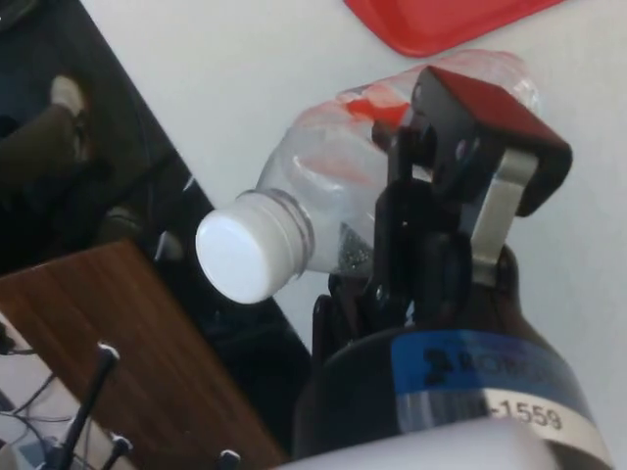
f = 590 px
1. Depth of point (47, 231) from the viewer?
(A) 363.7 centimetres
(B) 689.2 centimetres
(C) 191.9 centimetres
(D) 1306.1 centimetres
C
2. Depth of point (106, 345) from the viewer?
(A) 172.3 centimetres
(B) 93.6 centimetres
B
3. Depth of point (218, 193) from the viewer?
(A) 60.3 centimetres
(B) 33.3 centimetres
A
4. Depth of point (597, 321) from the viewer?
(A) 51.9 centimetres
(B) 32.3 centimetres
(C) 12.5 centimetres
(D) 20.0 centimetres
A
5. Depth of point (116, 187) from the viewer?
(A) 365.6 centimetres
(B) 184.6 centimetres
B
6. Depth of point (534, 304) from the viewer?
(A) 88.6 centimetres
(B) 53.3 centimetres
B
